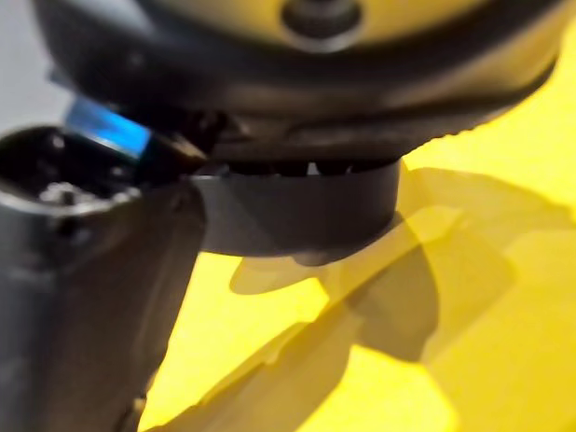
Tell me the distance between the camera and the dark housing located at (298, 214). ~10.5 cm
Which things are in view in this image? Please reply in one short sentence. The image shows dark mechanical parts, a small blue piece, and a yellow surface with shadows on it.
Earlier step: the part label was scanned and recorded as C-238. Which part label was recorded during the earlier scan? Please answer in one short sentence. The recorded part label was C-238.
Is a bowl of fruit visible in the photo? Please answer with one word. No
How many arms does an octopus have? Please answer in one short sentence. An octopus has eight arms.
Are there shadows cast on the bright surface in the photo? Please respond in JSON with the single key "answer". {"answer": "yes"}
